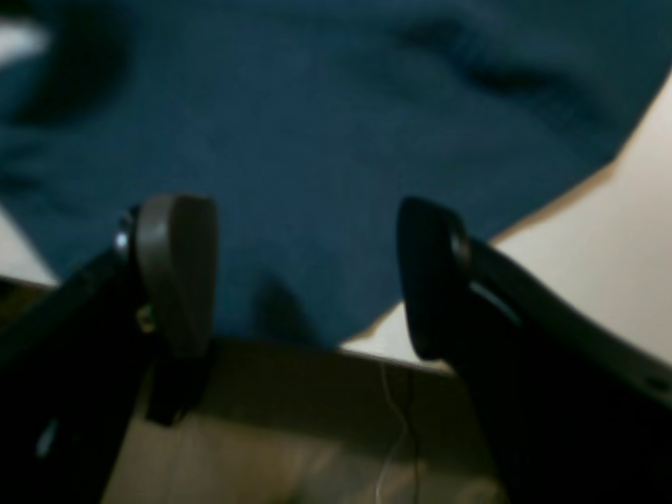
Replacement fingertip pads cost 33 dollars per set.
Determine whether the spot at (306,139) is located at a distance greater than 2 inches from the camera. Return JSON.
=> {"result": true}
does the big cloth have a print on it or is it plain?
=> Plain, no visible print.
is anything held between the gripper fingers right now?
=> No, the fingers are open with nothing held between them.
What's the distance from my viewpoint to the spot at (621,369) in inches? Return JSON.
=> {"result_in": 2.2}
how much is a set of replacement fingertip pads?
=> A set costs 33 dollars.
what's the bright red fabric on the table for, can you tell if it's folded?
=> The fabric is dark blue, not red.
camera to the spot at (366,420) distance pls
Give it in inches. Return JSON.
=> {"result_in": 38.2}
